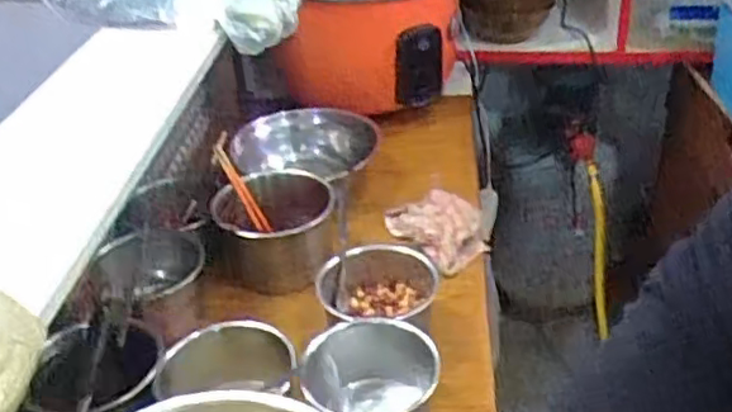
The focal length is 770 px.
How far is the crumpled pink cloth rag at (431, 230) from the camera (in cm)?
105.2
